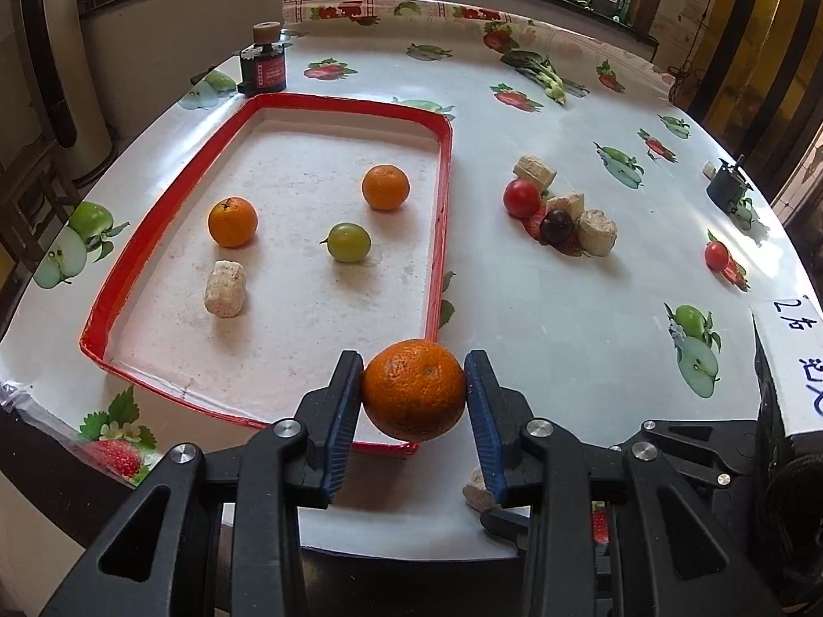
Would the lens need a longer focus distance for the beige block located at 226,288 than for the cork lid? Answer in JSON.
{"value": "no"}

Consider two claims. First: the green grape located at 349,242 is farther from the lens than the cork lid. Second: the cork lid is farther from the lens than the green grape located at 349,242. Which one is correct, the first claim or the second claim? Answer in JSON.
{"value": "the second claim"}

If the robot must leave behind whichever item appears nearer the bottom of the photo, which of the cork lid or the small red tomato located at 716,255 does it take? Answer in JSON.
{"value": "the cork lid"}

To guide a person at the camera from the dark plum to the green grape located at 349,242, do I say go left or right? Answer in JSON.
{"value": "left"}

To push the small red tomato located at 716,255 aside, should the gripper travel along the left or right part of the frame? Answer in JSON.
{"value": "right"}

